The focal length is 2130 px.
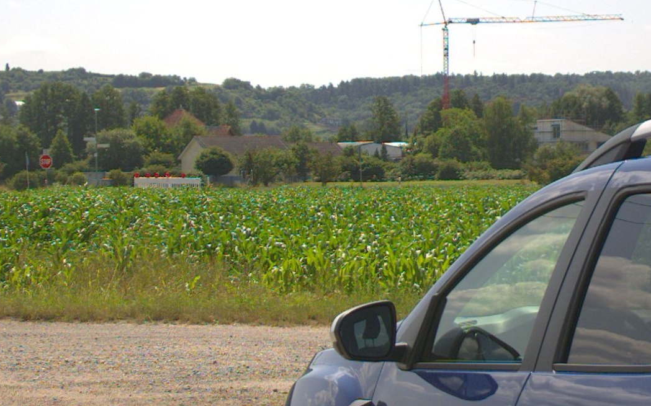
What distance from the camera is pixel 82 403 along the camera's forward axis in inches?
553

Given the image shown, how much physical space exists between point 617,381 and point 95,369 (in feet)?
39.3

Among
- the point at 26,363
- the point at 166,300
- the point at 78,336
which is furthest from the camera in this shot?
the point at 166,300

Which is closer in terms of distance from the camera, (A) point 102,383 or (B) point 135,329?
(A) point 102,383

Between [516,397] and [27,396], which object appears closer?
[516,397]

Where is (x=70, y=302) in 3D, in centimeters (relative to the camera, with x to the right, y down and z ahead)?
(-252, 98, 2108)

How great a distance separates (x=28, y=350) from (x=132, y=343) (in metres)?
0.98

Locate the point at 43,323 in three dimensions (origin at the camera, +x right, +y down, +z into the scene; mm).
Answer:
(-2731, 1158, 20670)

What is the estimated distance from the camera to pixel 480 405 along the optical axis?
5.21m

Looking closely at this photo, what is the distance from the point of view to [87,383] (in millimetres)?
15455

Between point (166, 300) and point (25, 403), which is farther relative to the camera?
point (166, 300)

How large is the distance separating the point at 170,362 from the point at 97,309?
4045mm

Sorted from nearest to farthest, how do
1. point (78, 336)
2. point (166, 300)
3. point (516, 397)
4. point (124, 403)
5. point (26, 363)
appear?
point (516, 397), point (124, 403), point (26, 363), point (78, 336), point (166, 300)

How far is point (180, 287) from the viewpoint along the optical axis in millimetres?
22225

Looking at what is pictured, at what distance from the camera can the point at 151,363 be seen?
55.4ft

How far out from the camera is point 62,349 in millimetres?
18079

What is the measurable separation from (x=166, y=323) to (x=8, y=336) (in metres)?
1.71

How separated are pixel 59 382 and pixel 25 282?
8.80 metres

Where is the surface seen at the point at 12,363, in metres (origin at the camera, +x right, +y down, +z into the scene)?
(-2.49, 1.27, 16.99)

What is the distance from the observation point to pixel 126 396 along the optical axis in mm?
14521

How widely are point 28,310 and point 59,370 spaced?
484 cm

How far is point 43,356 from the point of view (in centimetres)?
1735

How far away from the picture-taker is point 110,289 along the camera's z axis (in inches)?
912
